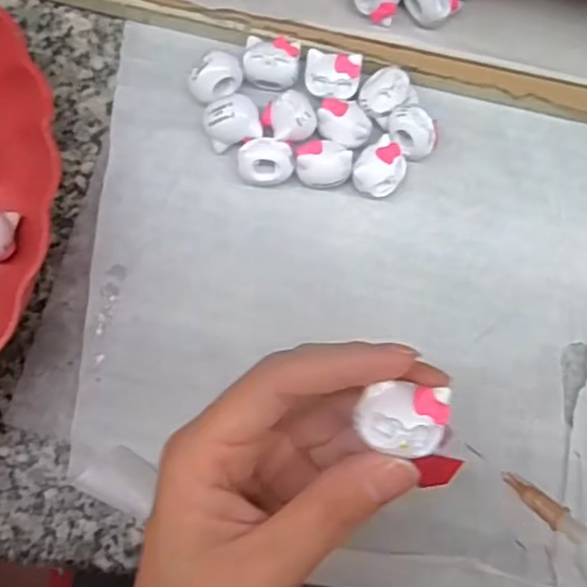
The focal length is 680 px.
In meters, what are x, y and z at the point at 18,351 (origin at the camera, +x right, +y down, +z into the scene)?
(-0.117, 0.024, 0.312)

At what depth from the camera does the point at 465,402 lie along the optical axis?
30.6cm

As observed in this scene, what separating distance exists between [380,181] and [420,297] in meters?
0.06

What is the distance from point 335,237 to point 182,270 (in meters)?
0.07

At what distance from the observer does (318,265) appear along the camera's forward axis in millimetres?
312

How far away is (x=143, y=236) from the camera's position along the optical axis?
0.32 m

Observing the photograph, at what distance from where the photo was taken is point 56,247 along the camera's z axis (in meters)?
0.32

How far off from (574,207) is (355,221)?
0.355 feet

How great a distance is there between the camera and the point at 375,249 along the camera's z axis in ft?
1.03

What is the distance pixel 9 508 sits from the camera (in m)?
0.30

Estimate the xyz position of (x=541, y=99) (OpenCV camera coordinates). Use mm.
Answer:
(120, -93, 314)

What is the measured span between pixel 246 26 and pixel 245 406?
0.20 metres

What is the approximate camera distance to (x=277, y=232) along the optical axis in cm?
31.4

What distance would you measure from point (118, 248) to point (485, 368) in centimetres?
17.4

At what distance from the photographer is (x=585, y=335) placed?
1.012 ft

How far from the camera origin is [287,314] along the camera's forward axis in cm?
31.0

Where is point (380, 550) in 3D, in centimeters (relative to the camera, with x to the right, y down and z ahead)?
(3.8, 10.8, 29.4)

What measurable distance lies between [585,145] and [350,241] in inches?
5.03
